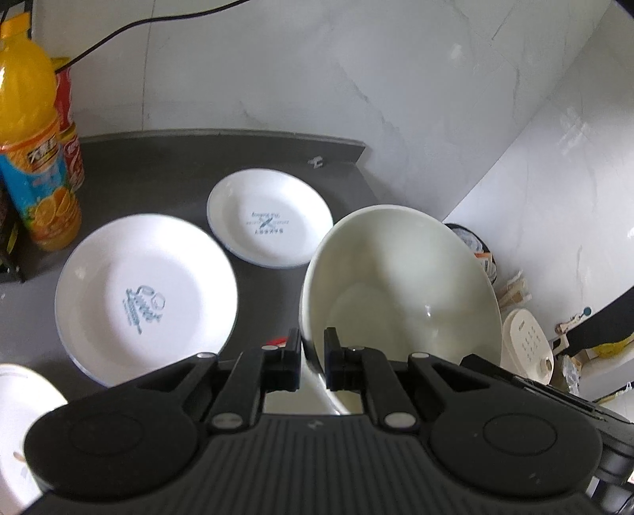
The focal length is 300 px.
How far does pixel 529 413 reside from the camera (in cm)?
5.2

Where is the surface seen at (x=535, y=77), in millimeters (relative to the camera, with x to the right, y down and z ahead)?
(585, -499, 493)

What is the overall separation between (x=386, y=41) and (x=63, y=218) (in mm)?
533

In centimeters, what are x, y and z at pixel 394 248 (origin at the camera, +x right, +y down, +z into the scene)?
(5.8, -1.2, 20.7)

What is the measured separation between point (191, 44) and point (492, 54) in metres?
0.58

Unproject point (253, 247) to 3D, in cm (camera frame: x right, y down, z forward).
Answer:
(-8.0, -2.2, 37.9)

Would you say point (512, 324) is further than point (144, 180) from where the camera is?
Yes

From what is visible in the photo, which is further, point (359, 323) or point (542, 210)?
point (542, 210)

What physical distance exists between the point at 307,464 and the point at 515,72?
82.4cm

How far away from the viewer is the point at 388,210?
0.19 m

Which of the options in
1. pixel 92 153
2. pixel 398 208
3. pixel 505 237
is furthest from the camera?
pixel 505 237

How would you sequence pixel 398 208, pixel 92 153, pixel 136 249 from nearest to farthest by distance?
pixel 398 208
pixel 136 249
pixel 92 153

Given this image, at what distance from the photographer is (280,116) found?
453mm

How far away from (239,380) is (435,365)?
0.06 meters

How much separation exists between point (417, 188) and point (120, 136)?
74.6 cm

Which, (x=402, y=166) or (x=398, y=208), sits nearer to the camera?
(x=398, y=208)

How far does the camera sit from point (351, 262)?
197 mm

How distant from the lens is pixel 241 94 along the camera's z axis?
0.39m

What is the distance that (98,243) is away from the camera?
27.3 cm

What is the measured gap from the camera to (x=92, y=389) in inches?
8.52

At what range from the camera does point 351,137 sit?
551 mm

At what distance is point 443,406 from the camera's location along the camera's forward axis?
6.4 cm

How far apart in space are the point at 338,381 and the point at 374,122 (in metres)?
0.55
